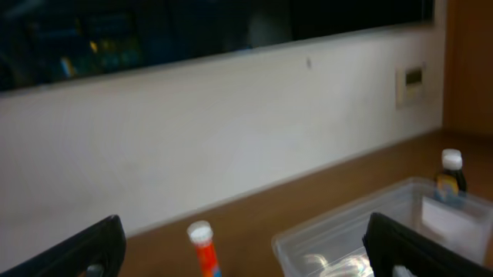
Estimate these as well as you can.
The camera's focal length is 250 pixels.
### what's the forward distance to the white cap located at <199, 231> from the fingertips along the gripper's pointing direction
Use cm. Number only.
21.3

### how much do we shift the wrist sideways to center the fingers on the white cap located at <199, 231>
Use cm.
left 7.5

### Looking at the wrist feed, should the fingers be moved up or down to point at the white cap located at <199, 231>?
down

